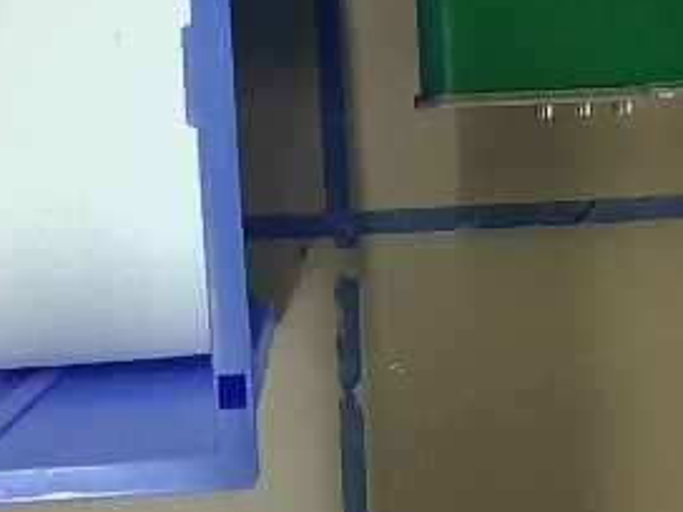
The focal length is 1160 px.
**Question:** Tell me how much more distant the surface at (521,312) is than the surface at (177,422).
**Answer:** I'd say 8.5 cm.

**Question:** In the actual world, the surface at (573,397) is how far from the surface at (654,58)?
**Answer:** Close to 15.2 cm.

**Question:** Estimate depth: the surface at (608,114).
**Answer:** About 47.4 cm.

**Question:** Distance of the surface at (654,58) from the lens?
**Answer:** Roughly 40.6 cm.

**Question:** I need the actual distance from the surface at (259,16) to the surface at (177,422), not the on-screen one.
**Answer:** Around 17.2 cm.

**Question:** Camera distance of the surface at (259,16)?
**Answer:** The depth is 47.1 cm.

**Question:** does the surface at (420,350) exceed 23 cm in distance from the camera
**Answer:** Yes.

**Question:** Distance of the surface at (573,397) from the lens?
**Answer:** Somewhere near 48.7 cm.

